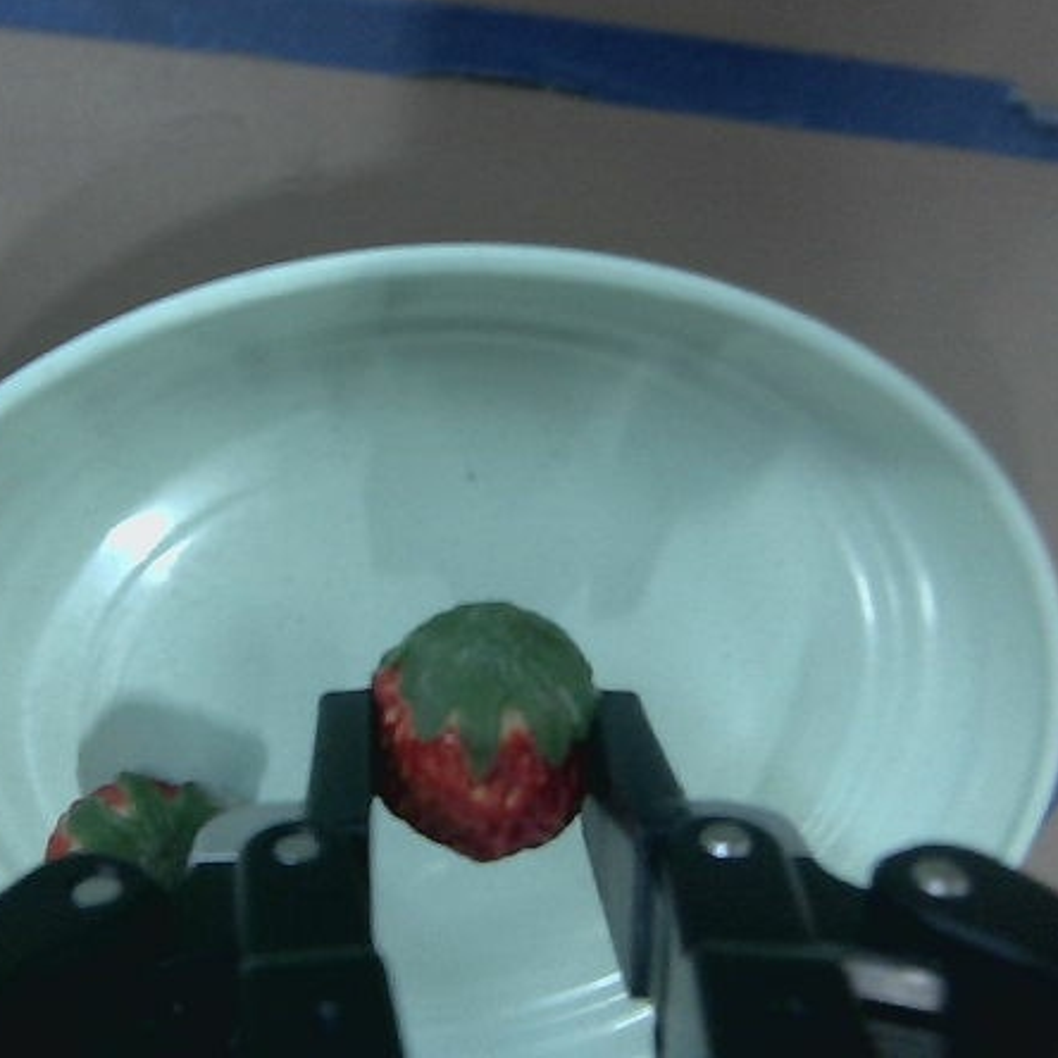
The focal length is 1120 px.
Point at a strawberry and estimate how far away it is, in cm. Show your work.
Position in the image: (487, 689)
Endpoints: (484, 604), (484, 859)
Size in the image = 859 − 604 = 255 px
Physical size ≈ 3.2 cm
Distance = focal length × physical size ÷ size in the image = 1120 × 3.2 ÷ 255 = 14.1 cm
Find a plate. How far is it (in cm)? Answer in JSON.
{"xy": [175, 534], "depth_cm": 16.1}
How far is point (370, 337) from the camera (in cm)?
14.1
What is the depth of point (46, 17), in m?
0.134
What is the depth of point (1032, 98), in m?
0.149
